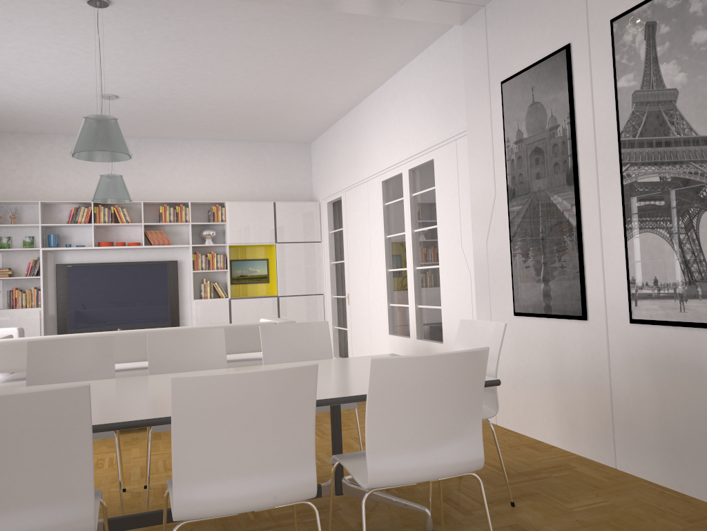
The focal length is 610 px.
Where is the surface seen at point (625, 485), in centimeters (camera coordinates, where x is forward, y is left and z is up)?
(339, -151, -128)

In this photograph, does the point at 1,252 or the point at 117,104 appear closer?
the point at 117,104

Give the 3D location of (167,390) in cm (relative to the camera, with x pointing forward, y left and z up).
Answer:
(284, 86, -64)

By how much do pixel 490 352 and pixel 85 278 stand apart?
280 inches

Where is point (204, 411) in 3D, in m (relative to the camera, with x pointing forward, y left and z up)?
(1.93, 0.47, -0.50)

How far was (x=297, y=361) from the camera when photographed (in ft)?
13.3

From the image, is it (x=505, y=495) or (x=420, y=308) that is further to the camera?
(x=420, y=308)

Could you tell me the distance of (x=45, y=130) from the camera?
28.3 ft

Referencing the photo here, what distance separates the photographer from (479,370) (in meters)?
2.27

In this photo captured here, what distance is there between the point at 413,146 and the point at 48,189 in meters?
5.53

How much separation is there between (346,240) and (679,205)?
5.74 metres

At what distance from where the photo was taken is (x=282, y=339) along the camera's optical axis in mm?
4061

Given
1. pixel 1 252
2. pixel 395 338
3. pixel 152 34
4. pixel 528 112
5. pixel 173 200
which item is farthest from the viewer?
pixel 173 200

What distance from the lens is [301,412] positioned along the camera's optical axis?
2055 mm

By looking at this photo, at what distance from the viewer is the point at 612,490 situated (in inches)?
130

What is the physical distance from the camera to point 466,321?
11.9ft

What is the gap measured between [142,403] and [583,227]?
2.80 metres

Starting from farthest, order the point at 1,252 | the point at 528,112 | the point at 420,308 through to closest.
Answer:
the point at 1,252, the point at 420,308, the point at 528,112

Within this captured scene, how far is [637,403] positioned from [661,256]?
0.87 m

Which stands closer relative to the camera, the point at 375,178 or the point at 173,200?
the point at 375,178

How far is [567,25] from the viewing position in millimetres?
3971

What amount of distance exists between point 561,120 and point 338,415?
94.9 inches

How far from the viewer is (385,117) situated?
7218 mm
